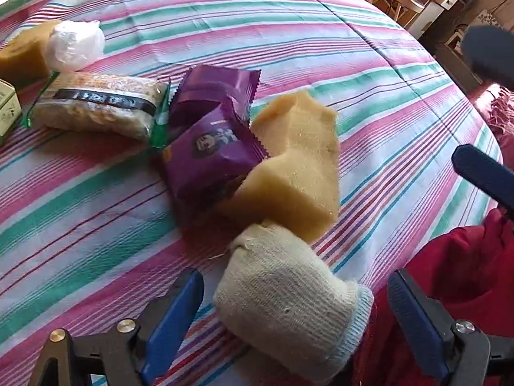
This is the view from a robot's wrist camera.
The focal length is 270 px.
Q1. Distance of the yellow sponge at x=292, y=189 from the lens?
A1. It's about 12.1 cm away.

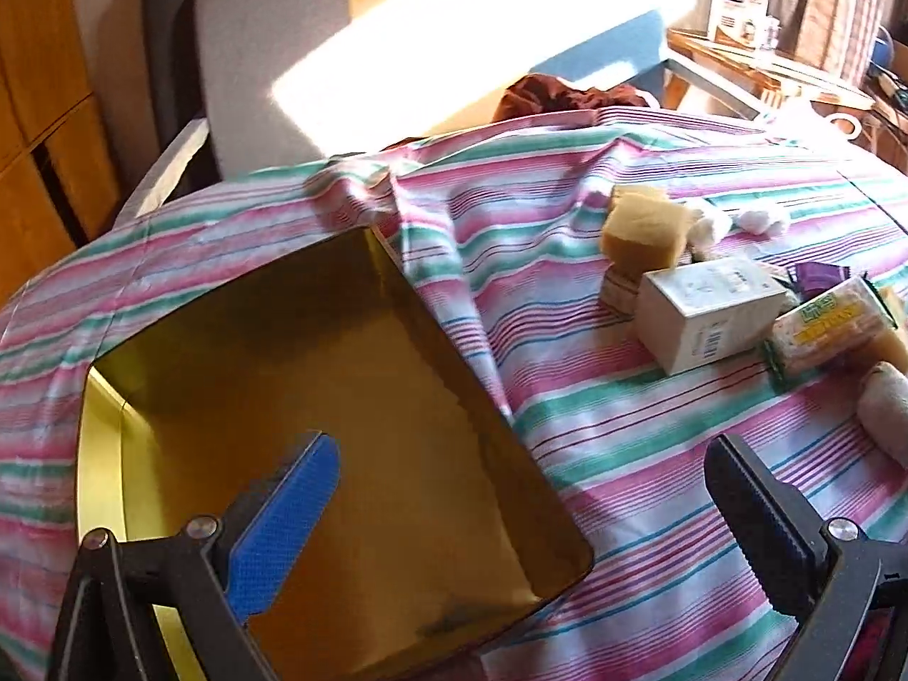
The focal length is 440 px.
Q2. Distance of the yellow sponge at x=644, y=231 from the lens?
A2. It's about 29.5 cm away.

